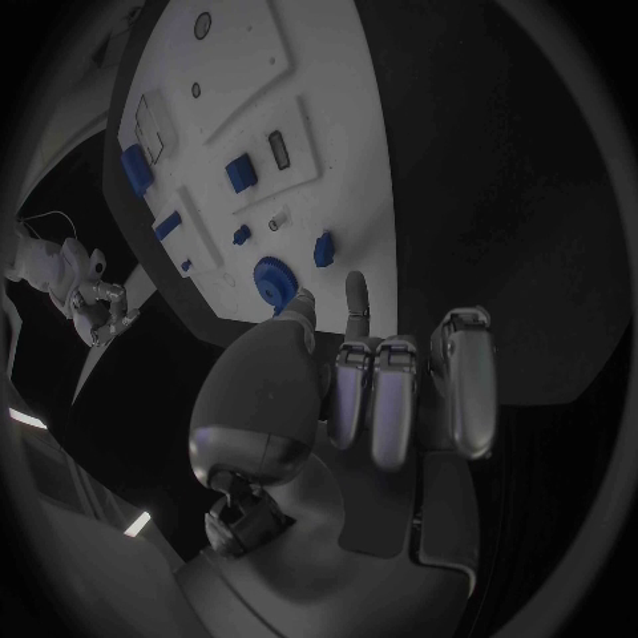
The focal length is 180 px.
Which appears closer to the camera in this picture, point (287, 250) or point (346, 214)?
point (346, 214)

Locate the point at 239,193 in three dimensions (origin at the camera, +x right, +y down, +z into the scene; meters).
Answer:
(-0.080, -0.098, 0.149)

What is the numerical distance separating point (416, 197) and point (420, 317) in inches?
4.21

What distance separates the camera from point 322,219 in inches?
5.90

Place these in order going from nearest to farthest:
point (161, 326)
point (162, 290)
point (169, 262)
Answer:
point (169, 262), point (162, 290), point (161, 326)

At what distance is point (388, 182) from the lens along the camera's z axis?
109 mm

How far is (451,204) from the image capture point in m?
0.102

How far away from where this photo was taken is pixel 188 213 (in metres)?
0.182

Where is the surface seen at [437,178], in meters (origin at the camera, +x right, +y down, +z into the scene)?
(0.080, -0.078, 0.096)

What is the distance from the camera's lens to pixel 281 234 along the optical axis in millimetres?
178

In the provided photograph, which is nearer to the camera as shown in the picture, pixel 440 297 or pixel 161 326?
pixel 440 297

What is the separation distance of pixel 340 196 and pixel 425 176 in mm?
65

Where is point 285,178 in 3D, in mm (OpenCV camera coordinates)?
(-30, -91, 127)

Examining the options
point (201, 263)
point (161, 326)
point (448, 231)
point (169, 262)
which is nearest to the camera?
point (448, 231)

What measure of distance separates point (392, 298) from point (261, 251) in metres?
0.155

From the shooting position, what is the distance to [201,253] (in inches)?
8.90

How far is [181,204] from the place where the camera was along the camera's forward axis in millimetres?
173

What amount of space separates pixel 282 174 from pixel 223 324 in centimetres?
37.8

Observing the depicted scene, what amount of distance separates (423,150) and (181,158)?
24.8 centimetres

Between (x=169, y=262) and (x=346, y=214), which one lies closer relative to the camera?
(x=346, y=214)

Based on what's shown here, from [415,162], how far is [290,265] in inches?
5.89

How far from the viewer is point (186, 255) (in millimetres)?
245

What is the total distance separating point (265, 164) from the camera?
0.122 meters
